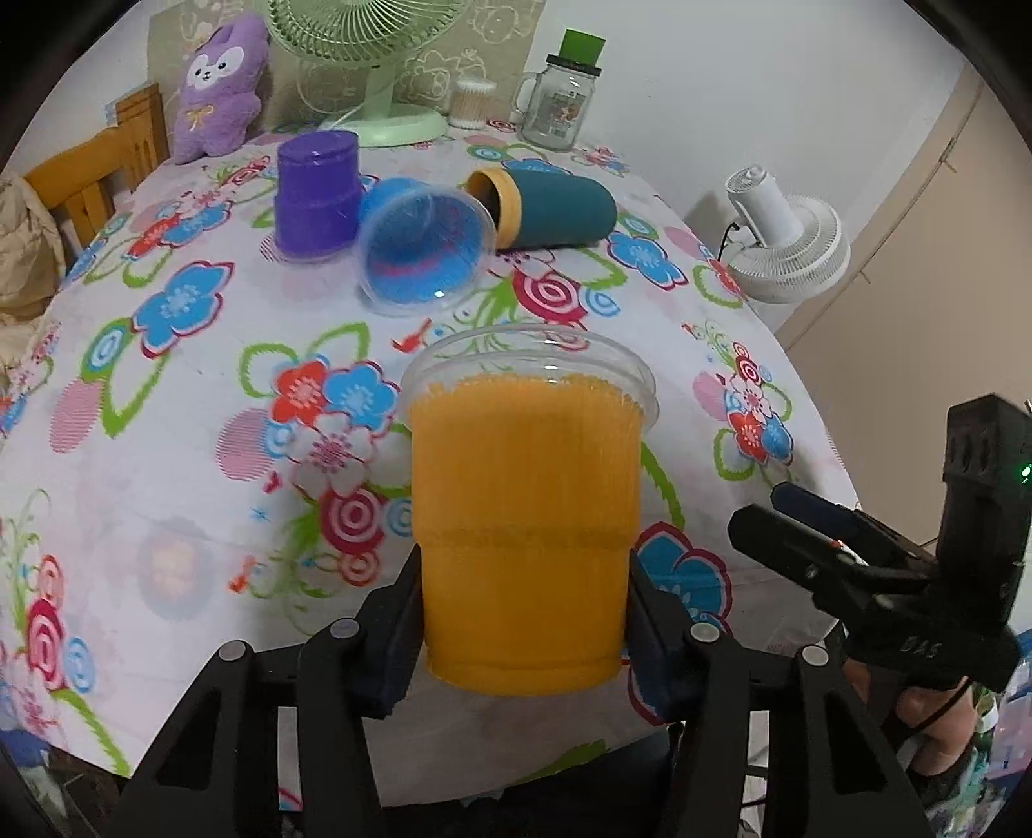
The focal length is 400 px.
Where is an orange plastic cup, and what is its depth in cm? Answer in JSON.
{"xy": [525, 516], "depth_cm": 8.0}
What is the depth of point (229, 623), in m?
0.12
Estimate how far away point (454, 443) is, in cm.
8.6
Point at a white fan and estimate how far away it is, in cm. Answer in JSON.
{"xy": [793, 238], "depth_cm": 53.0}
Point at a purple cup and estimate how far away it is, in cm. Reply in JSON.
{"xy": [316, 193], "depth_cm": 17.7}
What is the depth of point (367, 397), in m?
0.18
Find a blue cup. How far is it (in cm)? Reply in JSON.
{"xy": [422, 245], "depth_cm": 22.7}
